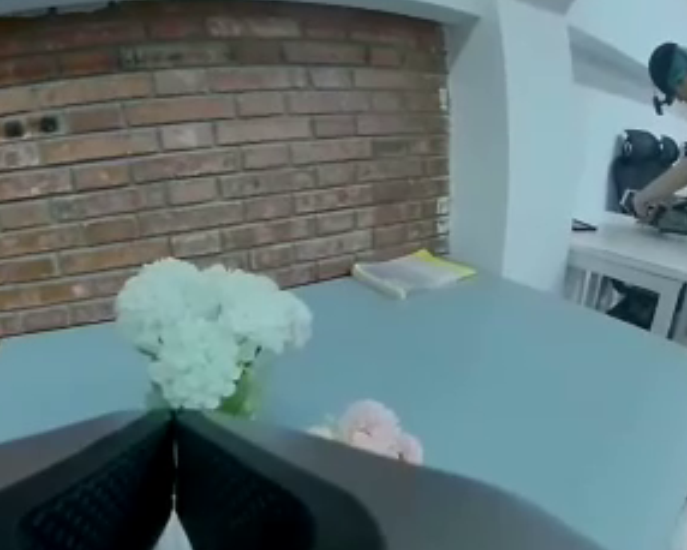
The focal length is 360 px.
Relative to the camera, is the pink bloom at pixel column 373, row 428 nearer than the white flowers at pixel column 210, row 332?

No.

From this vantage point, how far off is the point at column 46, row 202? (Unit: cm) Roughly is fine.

The point at column 46, row 202 sits about 53 cm away.

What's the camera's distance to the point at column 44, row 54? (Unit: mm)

445 mm, roughly.

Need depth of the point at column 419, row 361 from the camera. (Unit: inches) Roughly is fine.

25 in, roughly.

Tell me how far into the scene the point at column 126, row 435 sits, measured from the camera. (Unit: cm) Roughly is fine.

8 cm, roughly.

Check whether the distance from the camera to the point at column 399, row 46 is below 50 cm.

No.

